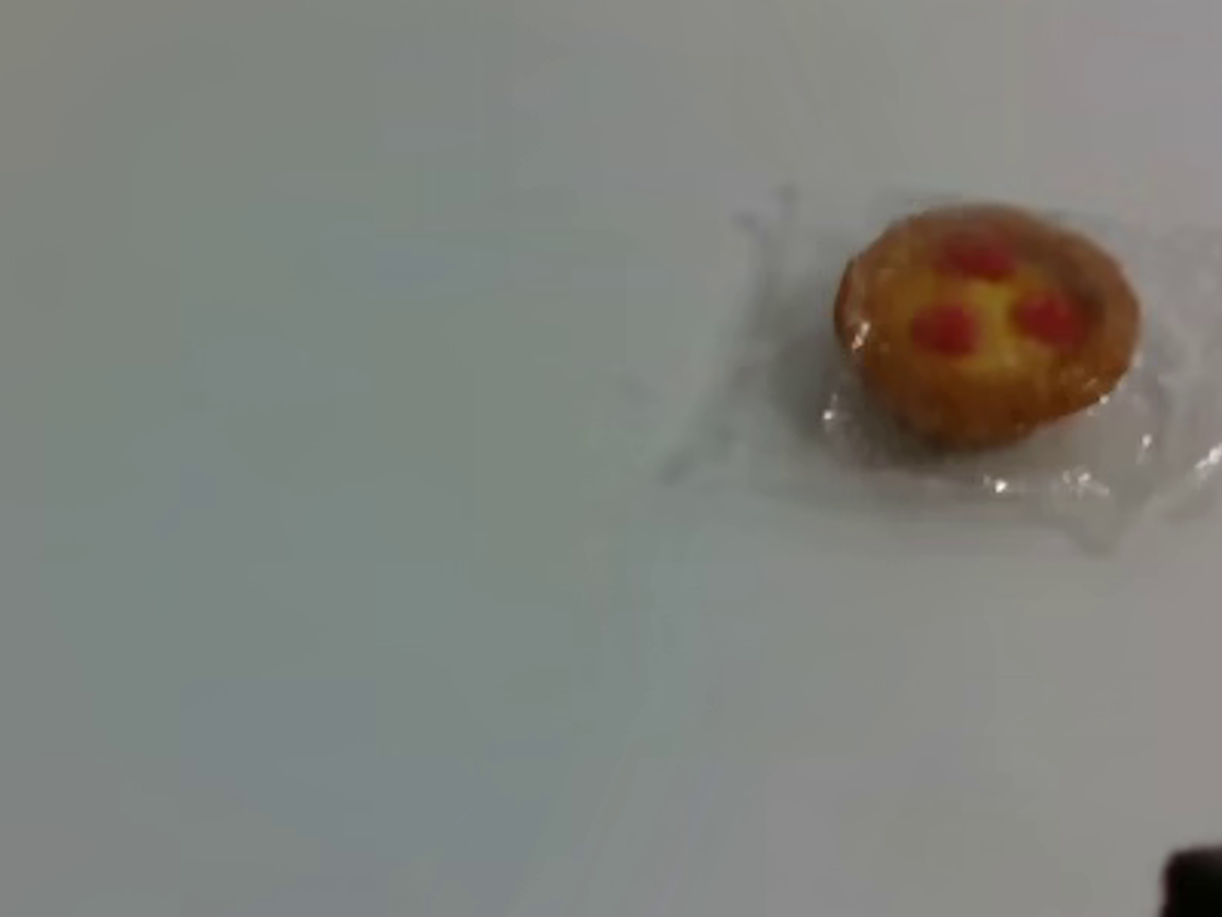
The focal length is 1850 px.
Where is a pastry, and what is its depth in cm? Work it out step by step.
Pixel: (988, 325)
Edge pixels: (859, 384), (1108, 254)
Span in pixels = sqrt((1108 - 859)^2 + (384 - 254)^2) = 281 px
Physical span: about 7.5 cm
Depth = focal length * physical span / span in pixels = 1850 * 7.5 / 281 = 49.4 cm
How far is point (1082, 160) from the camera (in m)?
0.566
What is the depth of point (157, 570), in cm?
47.6
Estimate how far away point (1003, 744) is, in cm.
43.3
